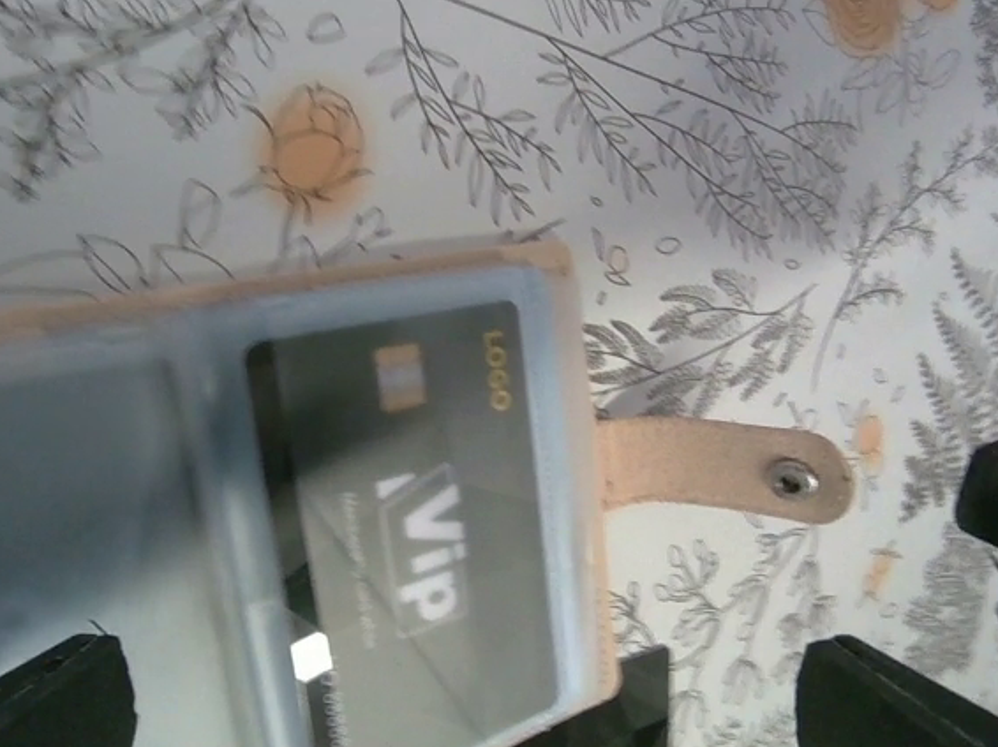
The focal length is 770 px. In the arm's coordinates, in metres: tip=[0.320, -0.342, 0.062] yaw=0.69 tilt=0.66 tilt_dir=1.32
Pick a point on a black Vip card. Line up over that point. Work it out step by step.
Black Vip card: pixel (390, 402)
Where the gripper would land: (336, 588)
Gap right in the picture ≈ 0.011 m
Gap up in the picture ≈ 0.032 m
Picture right, in the arm's axes = (cos(yaw), sin(yaw)) = (cos(0.69), sin(0.69)) = (0.771, 0.637)
Picture up, in the arm's axes = (-sin(yaw), cos(yaw)) = (-0.637, 0.771)
Move = gap right × picture right + gap up × picture up = 0.011 × (0.771, 0.637) + 0.032 × (-0.637, 0.771) = (-0.012, 0.032) m
Goal = tip + move = (0.320, -0.342) + (-0.012, 0.032) = (0.308, -0.310) m
Length of the move = √((-0.012)² + 0.032²) = 0.034 m
Lined up already (within 0.02 m)? 0.034 ≥ 0.02, so no
